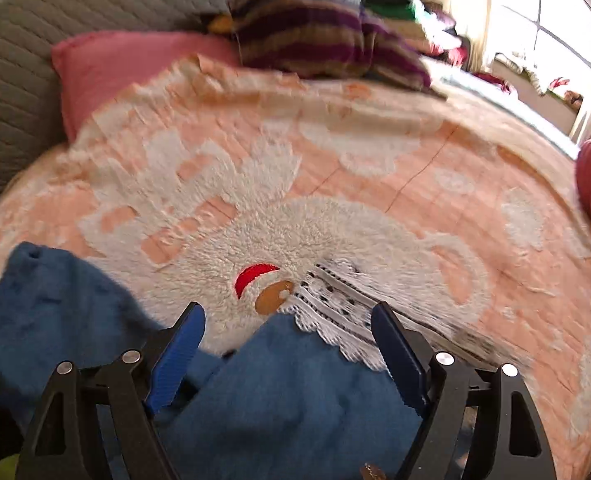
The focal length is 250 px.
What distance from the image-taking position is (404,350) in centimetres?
7.8

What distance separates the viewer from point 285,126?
37.6cm

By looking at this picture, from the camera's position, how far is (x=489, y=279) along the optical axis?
210 mm

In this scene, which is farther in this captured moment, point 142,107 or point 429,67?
point 429,67

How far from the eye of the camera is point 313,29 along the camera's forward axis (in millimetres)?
429

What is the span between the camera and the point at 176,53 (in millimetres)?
426

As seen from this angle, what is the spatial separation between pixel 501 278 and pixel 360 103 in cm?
35.3

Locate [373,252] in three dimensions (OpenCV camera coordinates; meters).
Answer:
(0.072, 0.011, 0.229)

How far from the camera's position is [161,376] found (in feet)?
0.212

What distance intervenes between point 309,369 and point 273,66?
0.582m

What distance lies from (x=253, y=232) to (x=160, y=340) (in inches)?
6.70

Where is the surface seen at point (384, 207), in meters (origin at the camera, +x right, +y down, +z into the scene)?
(0.098, -0.036, 0.266)

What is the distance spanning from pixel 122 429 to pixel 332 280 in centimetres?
17.1

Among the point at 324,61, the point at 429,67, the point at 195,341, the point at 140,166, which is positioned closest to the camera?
the point at 195,341

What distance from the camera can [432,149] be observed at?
349 millimetres

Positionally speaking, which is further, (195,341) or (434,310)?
(434,310)

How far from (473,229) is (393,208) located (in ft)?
0.363

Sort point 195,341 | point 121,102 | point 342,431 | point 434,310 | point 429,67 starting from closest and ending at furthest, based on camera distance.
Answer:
point 195,341 → point 342,431 → point 434,310 → point 121,102 → point 429,67

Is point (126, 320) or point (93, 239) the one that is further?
point (93, 239)

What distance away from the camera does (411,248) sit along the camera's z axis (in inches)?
9.15

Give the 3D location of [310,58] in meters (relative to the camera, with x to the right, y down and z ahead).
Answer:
(0.039, -0.416, 0.474)

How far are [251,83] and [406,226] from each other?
404 millimetres

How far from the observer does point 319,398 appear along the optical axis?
0.128m
